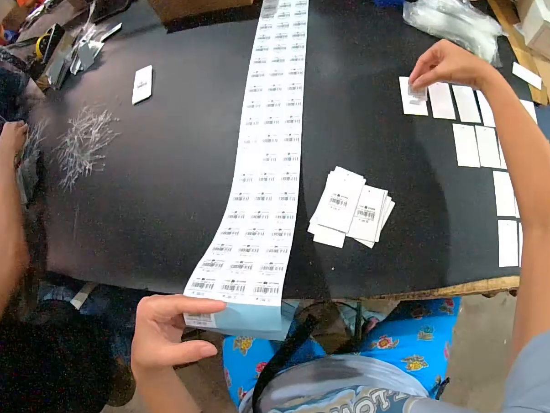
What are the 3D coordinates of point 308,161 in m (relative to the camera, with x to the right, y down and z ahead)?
(0.047, -0.064, 0.395)

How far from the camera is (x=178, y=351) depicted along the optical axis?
0.222 meters

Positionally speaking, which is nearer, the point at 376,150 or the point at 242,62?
the point at 376,150

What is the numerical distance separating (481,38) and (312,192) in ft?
1.427

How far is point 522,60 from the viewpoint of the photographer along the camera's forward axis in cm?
35.8

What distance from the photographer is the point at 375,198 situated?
1.196ft

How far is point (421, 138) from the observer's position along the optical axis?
1.224ft

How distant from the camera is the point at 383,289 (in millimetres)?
348

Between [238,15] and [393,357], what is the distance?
719 mm

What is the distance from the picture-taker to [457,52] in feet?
0.898

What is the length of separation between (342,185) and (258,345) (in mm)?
309

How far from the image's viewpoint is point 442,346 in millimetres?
405

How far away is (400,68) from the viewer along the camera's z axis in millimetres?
395

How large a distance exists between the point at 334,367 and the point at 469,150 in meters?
0.403

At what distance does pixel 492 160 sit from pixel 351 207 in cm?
25.2

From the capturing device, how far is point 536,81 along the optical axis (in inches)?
13.06

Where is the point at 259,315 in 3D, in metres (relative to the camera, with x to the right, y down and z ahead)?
(-0.017, 0.097, 0.239)

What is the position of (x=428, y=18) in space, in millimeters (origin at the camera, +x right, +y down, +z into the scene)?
(266, -364, 381)

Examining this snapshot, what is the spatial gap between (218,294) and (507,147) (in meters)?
0.362

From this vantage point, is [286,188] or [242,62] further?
[242,62]
